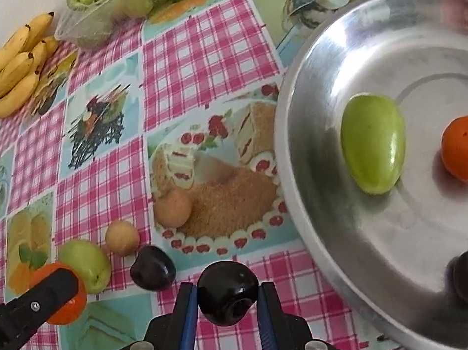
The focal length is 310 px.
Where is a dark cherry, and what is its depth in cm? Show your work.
Location: (226, 285)
Opposite edges: (205, 316), (245, 266)
Size in pixels = sqrt((245 - 205)^2 + (316 - 266)^2) = 64 px
Physical size ≈ 2.6 cm
Depth = focal length * physical size / size in pixels = 310 * 2.6 / 64 = 12.6 cm
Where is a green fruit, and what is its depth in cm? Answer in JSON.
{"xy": [372, 124], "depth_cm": 13.3}
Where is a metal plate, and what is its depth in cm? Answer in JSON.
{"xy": [449, 54], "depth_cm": 14.7}
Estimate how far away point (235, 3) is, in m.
0.247
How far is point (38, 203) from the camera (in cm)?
30.0
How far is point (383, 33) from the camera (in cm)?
16.2
